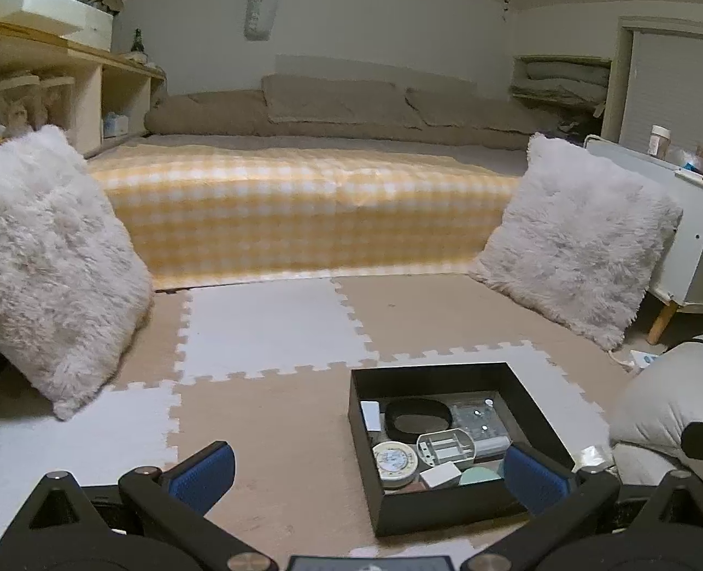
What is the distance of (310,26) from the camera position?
1.817 metres

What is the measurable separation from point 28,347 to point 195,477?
432mm

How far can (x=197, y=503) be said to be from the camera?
3.92 inches

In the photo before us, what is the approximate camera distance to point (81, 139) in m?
0.881

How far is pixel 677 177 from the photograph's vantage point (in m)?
0.607

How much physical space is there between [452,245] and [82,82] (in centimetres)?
106.1

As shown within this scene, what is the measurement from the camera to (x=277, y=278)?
813 millimetres

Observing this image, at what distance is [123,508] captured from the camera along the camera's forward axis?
3.00 inches

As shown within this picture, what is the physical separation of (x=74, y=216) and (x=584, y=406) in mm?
768

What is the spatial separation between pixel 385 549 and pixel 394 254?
0.624 meters

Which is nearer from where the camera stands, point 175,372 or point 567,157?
point 175,372

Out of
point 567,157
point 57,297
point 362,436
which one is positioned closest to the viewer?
point 362,436

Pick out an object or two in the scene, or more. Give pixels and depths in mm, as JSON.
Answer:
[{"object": "black box", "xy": [527, 408], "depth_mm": 421}, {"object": "foam floor mat", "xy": [272, 329], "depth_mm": 644}]

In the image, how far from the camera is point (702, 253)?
0.565 metres

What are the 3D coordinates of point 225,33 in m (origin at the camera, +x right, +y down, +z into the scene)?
(-0.637, -1.309, 1.717)

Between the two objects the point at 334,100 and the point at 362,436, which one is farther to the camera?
the point at 334,100

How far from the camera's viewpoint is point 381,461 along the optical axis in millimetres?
387

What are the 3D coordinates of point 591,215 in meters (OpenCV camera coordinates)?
(0.449, -0.149, 0.674)
